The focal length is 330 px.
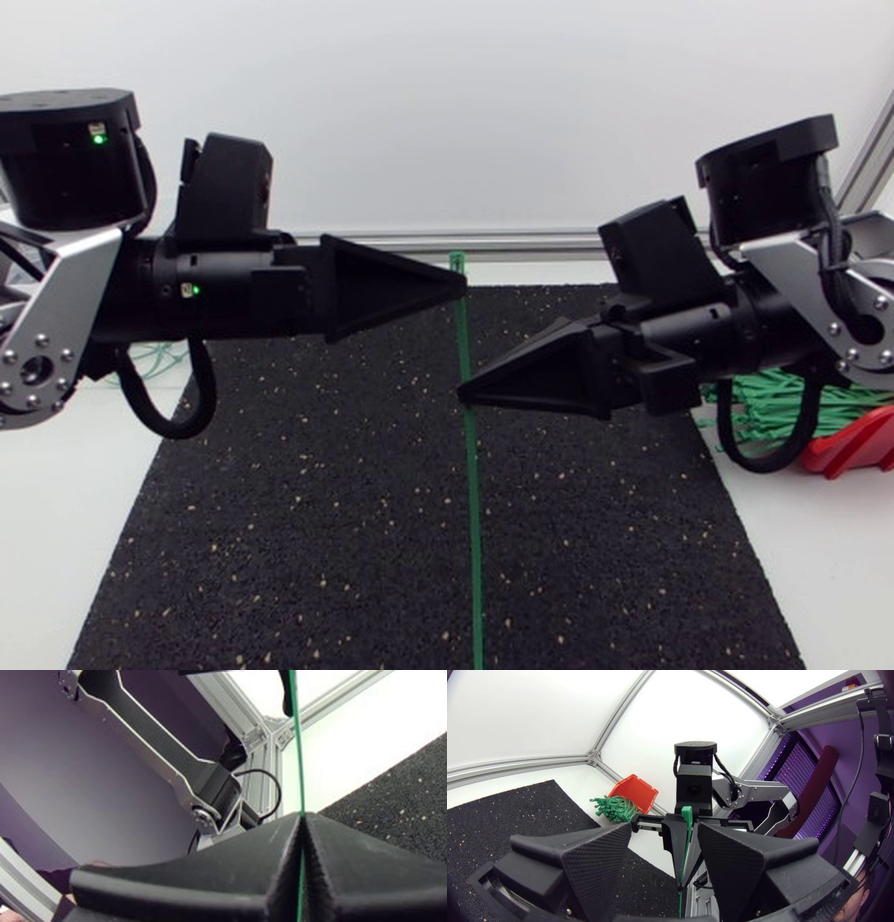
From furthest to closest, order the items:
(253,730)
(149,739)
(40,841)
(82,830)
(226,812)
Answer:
(82,830)
(40,841)
(253,730)
(226,812)
(149,739)

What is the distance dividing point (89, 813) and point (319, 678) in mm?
1192

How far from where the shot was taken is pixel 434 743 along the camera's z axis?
1.301 ft

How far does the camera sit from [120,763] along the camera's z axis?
1.66m

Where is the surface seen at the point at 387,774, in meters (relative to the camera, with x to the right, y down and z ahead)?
(0.235, -0.026, 0.435)

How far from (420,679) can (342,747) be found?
0.731 ft

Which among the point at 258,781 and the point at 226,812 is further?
the point at 258,781

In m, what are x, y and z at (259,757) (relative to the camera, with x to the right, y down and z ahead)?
(0.084, -0.087, 0.758)

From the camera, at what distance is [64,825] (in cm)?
136.1

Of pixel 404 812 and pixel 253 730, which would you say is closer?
pixel 404 812

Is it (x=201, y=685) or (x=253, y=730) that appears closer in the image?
(x=201, y=685)

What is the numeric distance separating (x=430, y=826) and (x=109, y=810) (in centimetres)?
145.7

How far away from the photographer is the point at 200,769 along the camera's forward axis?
48.5 centimetres

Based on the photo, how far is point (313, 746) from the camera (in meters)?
0.69

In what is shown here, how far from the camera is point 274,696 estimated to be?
2.601ft

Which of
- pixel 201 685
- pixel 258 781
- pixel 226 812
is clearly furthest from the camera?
pixel 201 685

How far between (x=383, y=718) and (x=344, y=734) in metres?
0.09

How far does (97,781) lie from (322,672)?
1.20 metres

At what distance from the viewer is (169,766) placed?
46.4 cm

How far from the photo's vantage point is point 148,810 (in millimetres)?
1705

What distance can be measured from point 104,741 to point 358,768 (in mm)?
1405

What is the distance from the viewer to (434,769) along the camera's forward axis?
36.8 cm

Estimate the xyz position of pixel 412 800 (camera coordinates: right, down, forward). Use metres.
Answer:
(0.233, 0.013, 0.367)
